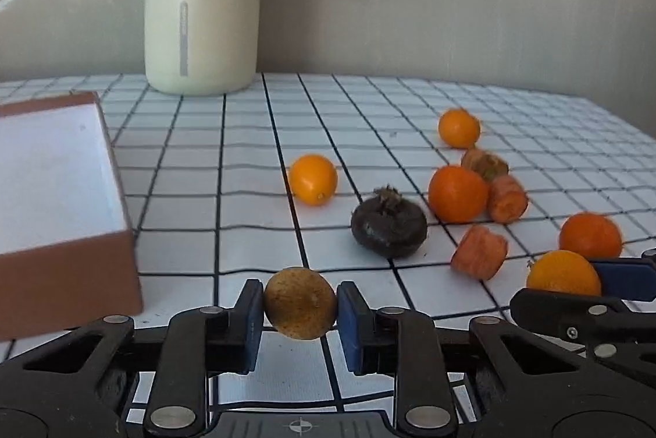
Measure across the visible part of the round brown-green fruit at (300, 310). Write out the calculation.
Real span ≈ 2.4 cm
Opposite edges: (300, 267), (300, 339)
Span in the image = 339 - 267 = 72 px
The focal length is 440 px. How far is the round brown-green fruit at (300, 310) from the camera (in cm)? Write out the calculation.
Distance = focal length * real span / span in the image = 440 * 2.4 / 72 = 14.7 cm
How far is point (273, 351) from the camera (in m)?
0.177
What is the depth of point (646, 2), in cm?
61.6
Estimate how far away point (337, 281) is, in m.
0.222
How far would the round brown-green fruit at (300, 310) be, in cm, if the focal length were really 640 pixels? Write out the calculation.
Distance = focal length * real span / span in the image = 640 * 2.4 / 72 = 21.3 cm
